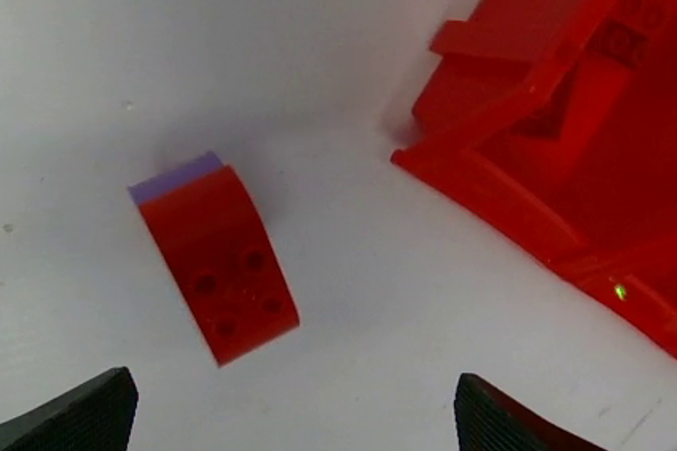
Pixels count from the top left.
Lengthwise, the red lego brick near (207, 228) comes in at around 0.06 meters.
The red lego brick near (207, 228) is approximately 0.03 meters in width.
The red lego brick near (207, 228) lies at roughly 0.19 meters from the camera.
